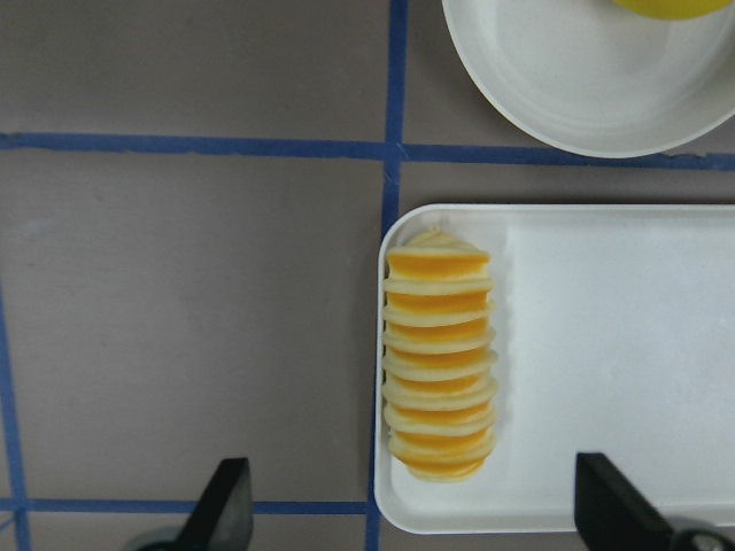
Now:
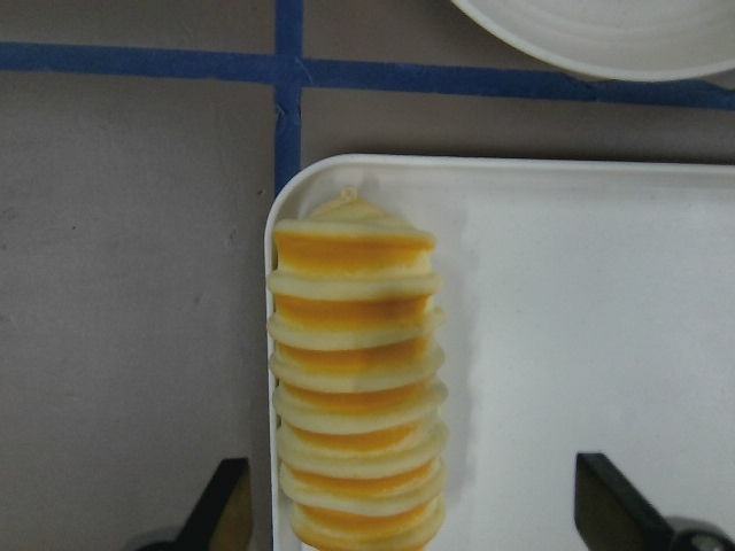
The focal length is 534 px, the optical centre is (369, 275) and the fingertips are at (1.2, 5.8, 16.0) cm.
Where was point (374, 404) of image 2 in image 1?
[455, 361]
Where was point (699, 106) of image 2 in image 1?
[652, 166]
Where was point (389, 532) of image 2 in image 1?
[463, 448]
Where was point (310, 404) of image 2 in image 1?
[414, 363]
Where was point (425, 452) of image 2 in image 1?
[485, 394]
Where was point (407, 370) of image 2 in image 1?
[475, 339]
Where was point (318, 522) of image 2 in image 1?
[415, 444]
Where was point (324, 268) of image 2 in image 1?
[425, 275]
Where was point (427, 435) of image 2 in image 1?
[486, 383]
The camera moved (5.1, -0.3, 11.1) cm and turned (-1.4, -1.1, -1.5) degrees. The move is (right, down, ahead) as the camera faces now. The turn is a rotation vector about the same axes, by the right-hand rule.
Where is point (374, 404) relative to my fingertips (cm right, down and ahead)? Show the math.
Same point in image 1: (455, 361)
Lens distortion: small
With the camera's turn undone = (455, 361) rotated by (1.4, 1.1, 1.5) degrees = (463, 350)
Disparity in x = 463 - 374 = 89 px
Pixels from centre = 463 - 369 = 94 px
Depth = (focal length * move right - pixels from centre * move ahead) / disparity = (534 * 5.1 - 94 * 11.1) / 89 = (2723.4 - 1043.4) / 89 = 1680 / 89 = 18.9 cm
Right of the camera = (x - centre x) * depth / focal length = (374 - 369) * 18.9 / 534 = 0.2 cm
Down from the camera = (y - centre y) * depth / focal length = (404 - 275) * 18.9 / 534 = 4.6 cm
From the fingertips = (right, down, depth) - fingertips = (0.2, 4.6, 18.9) - (1.2, 5.8, 16.0) = (-1.0, -1.2, 2.9) cm
Between the fingers? no
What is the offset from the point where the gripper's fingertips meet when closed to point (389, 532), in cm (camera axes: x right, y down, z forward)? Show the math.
Same point in image 1: (463, 448)
Lens distortion: small
With the camera's turn undone = (463, 448) rotated by (1.4, 1.1, 1.5) degrees = (468, 437)
Disparity in y = 437 - 532 = -95 px
Pixels from centre = 437 - 275 = 162 px
Depth = (focal length * move down - pixels from centre * move ahead) / disparity = (534 * (-0.3) - 162 * 11.1) / (-95) = (-160.2 - 1798.2) / (-95) = -1958.4 / (-95) = 20.6 cm
Right of the camera = (x - centre x) * depth / focal length = (389 - 369) * 20.6 / 534 = 0.8 cm
Down from the camera = (y - centre y) * depth / focal length = (532 - 275) * 20.6 / 534 = 9.9 cm
From the fingertips = (right, down, depth) - fingertips = (0.8, 9.9, 20.6) - (1.2, 5.8, 16.0) = (-0.4, 4.1, 4.6) cm
Between the fingers? no
